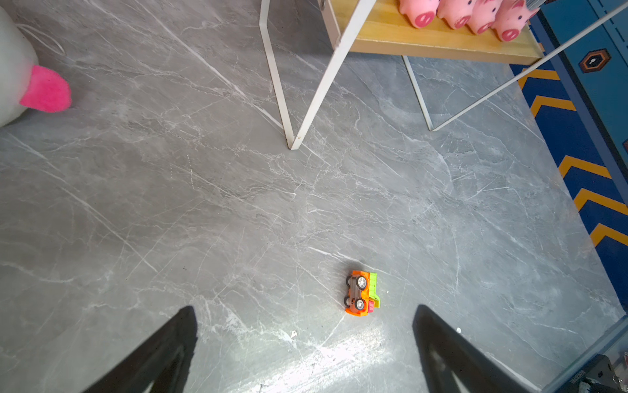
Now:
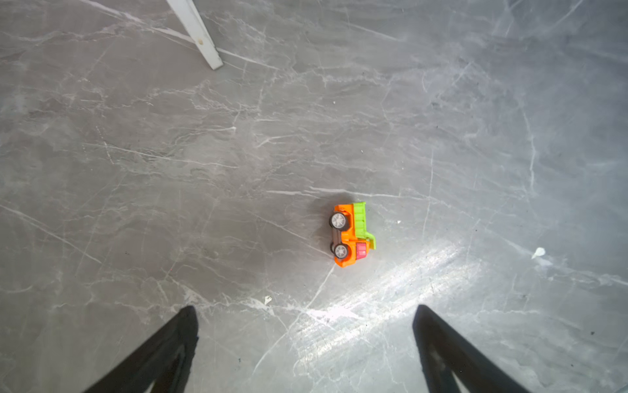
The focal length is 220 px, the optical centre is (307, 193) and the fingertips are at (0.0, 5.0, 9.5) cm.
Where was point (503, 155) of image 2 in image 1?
[444, 263]
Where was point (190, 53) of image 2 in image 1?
[275, 131]
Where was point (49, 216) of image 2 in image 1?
[117, 216]
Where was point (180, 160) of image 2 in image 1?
[250, 204]
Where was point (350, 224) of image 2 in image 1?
[366, 286]
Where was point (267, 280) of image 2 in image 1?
[296, 317]
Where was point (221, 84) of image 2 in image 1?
[291, 160]
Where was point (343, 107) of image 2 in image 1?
[365, 205]
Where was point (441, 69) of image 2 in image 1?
[419, 201]
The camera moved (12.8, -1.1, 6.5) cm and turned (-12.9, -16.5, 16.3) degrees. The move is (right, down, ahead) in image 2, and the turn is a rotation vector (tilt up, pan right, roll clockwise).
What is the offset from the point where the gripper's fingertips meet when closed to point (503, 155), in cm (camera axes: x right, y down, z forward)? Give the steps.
In image 1: (444, 263)
Lens distortion: small
With the camera's turn undone = (444, 263) rotated by (12.9, 16.5, -16.3) degrees = (560, 162)
Disparity in x = 560 - 503 = 57 px
Pixels from centre = 560 - 307 = 253 px
Depth = (focal length * move right - pixels from centre * move ahead) / disparity = (220 * 12.8 - 253 * 6.5) / 57 = (2816 - 1644.5) / 57 = 1171.5 / 57 = 20.6 cm
Right of the camera ~ 18.4 cm
Down from the camera ~ -3.4 cm
From the fingertips = (right, down, depth) - fingertips = (18.4, -3.4, 20.6) - (0.0, 5.0, 9.5) = (18.4, -8.4, 11.1) cm
Is that point where the fingertips would close? no
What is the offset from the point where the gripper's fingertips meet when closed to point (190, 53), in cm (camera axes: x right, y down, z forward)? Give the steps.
In image 1: (275, 131)
Lens distortion: small
With the camera's turn undone = (275, 131) rotated by (12.9, 16.5, -16.3) degrees = (313, 78)
Disparity in x = 313 - 190 = 123 px
Pixels from centre = 313 - 307 = 6 px
Depth = (focal length * move right - pixels from centre * move ahead) / disparity = (220 * 12.8 - 6 * 6.5) / 123 = (2816 - 39) / 123 = 2777 / 123 = 22.6 cm
Right of the camera ~ -11.9 cm
Down from the camera ~ -13.5 cm
From the fingertips = (right, down, depth) - fingertips = (-11.9, -13.5, 22.6) - (0.0, 5.0, 9.5) = (-11.9, -18.5, 13.1) cm
Is that point where the fingertips would close? no
